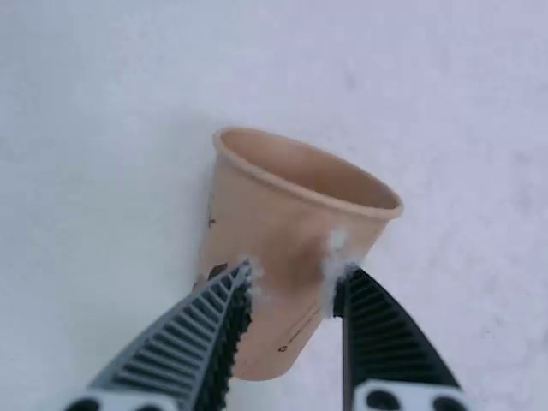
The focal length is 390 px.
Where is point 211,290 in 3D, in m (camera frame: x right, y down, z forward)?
(-0.017, 0.027, 0.117)

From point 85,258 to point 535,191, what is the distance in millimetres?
218

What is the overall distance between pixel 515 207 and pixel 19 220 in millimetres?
240

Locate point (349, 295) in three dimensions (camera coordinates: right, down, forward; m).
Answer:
(0.024, 0.028, 0.115)

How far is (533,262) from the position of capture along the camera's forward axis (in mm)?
180

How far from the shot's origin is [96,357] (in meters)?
0.218

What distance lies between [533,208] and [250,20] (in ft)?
0.489

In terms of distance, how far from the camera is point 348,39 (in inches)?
6.37

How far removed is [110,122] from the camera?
18.3cm

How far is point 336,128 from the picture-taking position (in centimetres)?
17.3

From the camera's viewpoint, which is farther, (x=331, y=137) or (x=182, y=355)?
(x=331, y=137)

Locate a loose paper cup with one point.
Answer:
(291, 224)

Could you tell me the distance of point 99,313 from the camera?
0.210 m

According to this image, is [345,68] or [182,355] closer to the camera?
[182,355]

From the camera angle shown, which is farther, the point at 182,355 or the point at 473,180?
the point at 473,180

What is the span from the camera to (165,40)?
17.1 centimetres

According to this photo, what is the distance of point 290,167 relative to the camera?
17.5 centimetres

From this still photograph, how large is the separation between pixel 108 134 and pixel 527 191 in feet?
0.632
